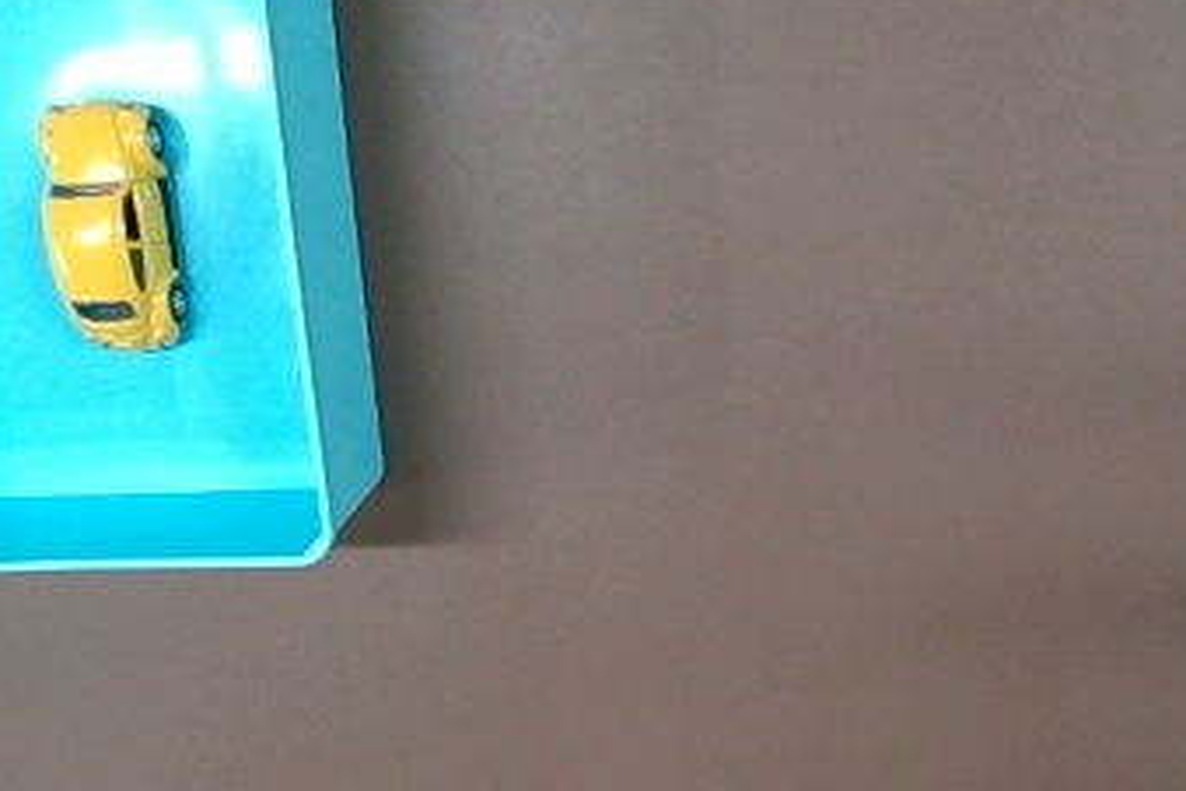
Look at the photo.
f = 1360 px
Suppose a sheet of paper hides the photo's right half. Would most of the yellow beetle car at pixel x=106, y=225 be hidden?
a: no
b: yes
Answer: a
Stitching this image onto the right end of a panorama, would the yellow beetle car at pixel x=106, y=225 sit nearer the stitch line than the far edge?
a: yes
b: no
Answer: a
